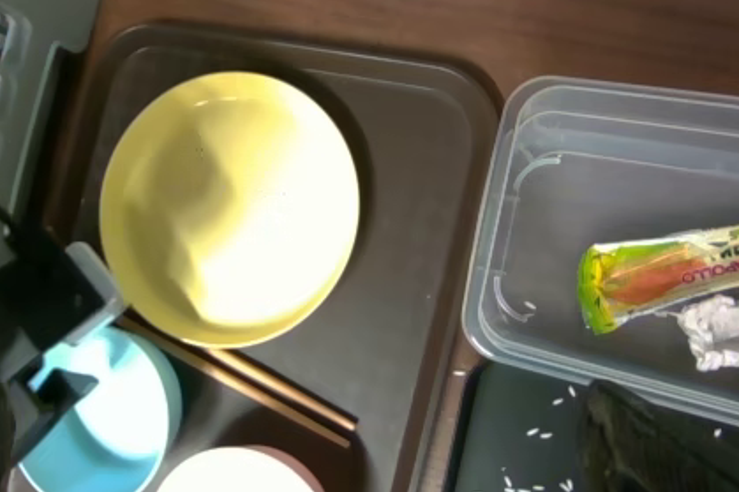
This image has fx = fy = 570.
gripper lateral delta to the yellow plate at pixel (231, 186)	Left 4 cm
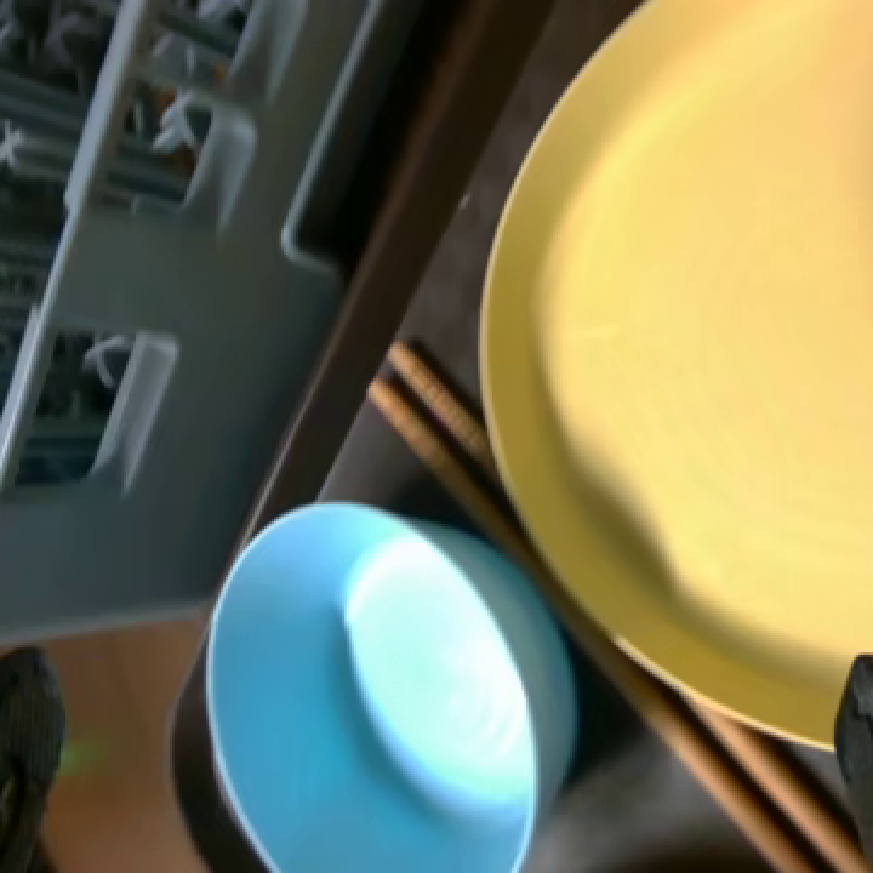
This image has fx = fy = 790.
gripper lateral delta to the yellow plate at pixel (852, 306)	Right 10 cm
